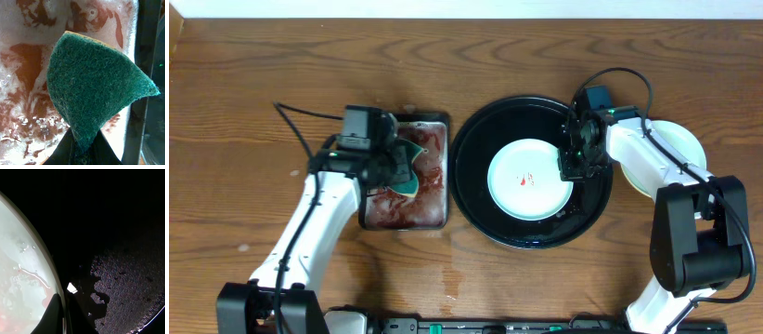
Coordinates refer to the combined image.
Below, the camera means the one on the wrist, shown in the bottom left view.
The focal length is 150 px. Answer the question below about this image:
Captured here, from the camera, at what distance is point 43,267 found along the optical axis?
10.4cm

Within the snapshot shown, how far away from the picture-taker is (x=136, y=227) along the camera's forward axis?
0.327ft

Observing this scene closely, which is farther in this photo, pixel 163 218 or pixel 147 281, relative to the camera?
pixel 147 281

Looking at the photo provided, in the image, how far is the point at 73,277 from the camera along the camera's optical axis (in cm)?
11.7

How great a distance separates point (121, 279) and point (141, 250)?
26mm

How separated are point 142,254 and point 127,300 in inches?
1.70

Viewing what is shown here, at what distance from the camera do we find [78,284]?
12.1cm

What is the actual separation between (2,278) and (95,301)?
7.9 centimetres

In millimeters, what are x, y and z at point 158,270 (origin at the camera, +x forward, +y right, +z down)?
(115, 53, 14)

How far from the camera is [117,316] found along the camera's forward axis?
0.137m

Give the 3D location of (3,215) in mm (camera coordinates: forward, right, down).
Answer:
(91, -52, -24)

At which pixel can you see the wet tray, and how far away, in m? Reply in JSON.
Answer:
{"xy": [134, 238], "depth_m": 0.103}

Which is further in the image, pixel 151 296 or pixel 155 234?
pixel 151 296

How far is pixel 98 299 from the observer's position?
0.128m

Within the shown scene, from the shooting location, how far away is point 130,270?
0.376ft

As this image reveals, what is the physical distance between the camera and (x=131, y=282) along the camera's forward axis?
120 millimetres

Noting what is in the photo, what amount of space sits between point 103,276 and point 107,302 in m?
0.027
